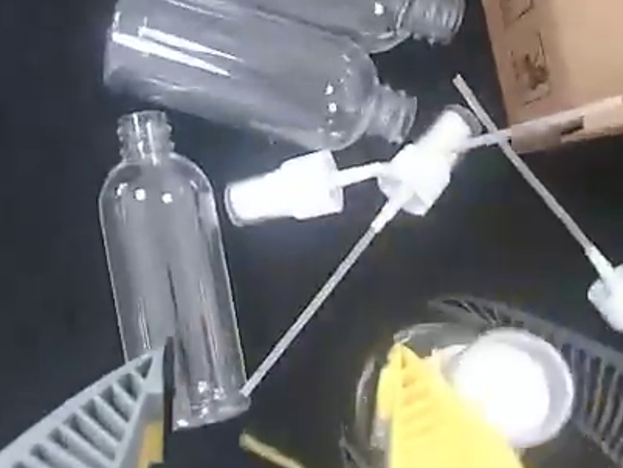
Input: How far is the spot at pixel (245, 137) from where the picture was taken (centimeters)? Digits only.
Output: 28.3
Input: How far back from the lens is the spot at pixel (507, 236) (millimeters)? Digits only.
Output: 296
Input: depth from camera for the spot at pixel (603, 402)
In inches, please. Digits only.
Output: 6.6
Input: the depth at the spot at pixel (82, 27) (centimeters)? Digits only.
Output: 27.7
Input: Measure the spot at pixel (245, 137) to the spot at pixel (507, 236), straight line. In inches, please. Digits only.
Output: 4.5
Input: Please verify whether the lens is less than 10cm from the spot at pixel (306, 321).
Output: no
